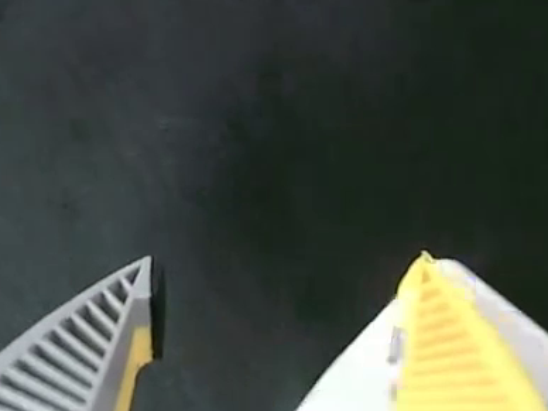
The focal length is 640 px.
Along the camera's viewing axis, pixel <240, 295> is 15 cm out.
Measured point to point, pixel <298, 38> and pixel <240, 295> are 6 cm apart.
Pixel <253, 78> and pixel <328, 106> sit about 2 cm from each other.
